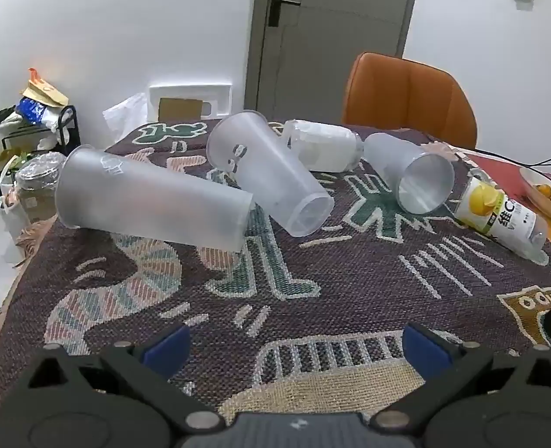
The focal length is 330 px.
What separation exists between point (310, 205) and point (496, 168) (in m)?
0.577

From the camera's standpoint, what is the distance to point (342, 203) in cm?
37.8

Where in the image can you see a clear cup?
(414, 175)

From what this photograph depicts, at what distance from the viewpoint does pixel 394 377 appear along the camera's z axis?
0.666ft

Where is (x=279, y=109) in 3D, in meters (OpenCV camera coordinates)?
(0.014, -0.639, 1.726)

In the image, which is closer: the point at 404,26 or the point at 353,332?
the point at 353,332

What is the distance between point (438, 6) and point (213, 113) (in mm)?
1321

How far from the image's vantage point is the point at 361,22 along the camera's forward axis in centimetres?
147.3

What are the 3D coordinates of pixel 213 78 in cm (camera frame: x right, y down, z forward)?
(-33.7, -77.2, 157.3)

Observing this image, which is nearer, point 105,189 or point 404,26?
point 105,189

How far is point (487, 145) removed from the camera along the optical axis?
1065mm

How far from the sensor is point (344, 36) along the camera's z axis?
1516mm

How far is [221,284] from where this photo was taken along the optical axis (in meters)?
0.264

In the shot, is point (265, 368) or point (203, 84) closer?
point (265, 368)

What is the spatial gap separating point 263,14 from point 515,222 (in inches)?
61.53

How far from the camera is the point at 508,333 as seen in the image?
0.766 ft

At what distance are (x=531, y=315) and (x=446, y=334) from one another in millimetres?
121

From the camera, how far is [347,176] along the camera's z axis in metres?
0.438
